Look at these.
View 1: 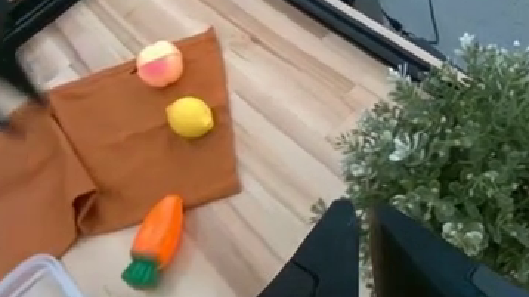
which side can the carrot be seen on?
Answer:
left
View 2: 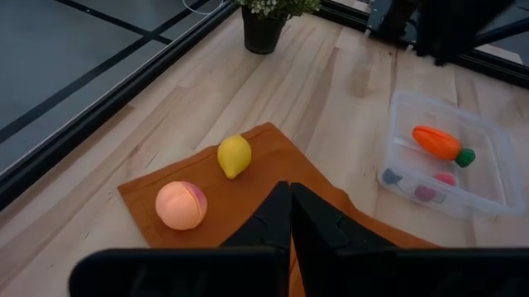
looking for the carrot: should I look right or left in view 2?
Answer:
right
